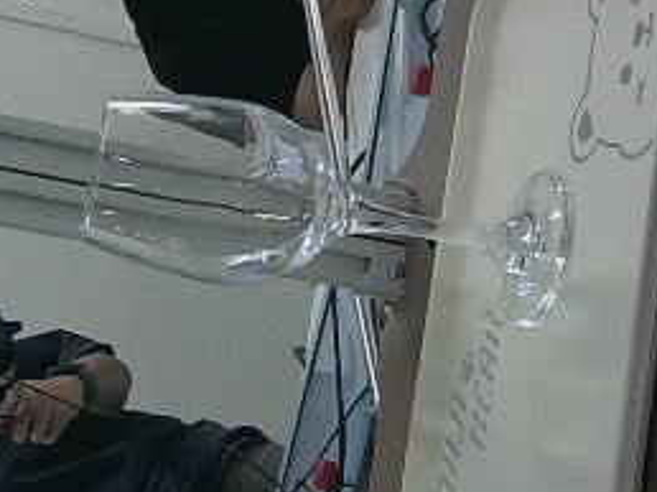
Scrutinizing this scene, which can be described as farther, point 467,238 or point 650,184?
point 467,238

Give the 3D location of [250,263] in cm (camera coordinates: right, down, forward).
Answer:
(-3.2, 0.7, 48.3)

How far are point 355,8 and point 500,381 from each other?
88.5 cm

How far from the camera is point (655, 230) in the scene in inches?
16.05

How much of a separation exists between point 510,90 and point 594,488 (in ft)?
0.755

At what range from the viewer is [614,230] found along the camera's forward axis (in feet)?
1.496

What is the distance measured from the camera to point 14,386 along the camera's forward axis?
145.2cm

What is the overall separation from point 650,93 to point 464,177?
18.6 centimetres

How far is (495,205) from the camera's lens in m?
0.586

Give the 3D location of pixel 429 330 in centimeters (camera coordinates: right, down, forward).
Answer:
(5.2, 4.3, 61.4)

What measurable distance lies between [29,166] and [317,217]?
0.238m

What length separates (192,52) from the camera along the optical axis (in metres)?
1.737

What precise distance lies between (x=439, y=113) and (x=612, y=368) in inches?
11.55

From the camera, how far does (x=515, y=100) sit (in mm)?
584

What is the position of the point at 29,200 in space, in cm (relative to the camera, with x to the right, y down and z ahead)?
(-16.7, -2.6, 65.7)

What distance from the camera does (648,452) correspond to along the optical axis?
40.9cm

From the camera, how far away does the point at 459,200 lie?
0.622m

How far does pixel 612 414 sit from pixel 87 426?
1337mm

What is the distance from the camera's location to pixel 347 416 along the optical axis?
1.045 meters
